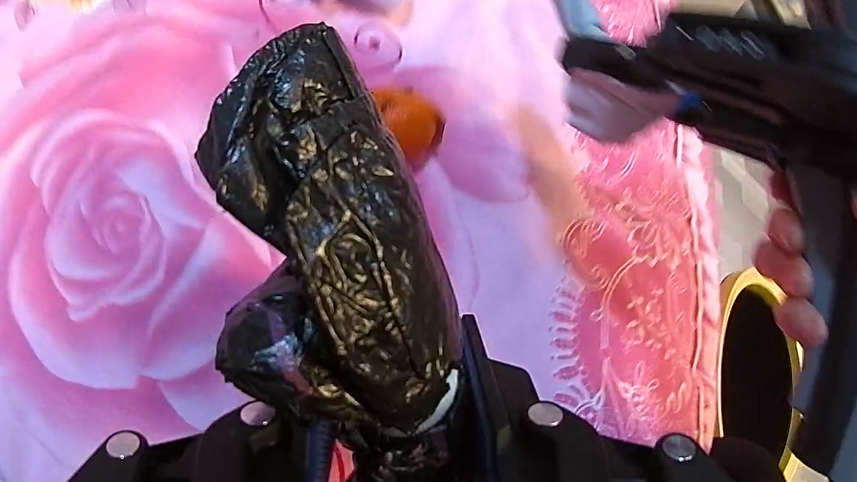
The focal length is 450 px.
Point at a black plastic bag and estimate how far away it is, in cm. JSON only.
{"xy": [348, 334], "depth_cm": 7.5}
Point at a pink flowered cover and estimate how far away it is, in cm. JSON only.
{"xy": [21, 238], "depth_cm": 15.5}
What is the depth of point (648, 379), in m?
0.219
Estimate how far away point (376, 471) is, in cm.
8.4
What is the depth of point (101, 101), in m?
0.201
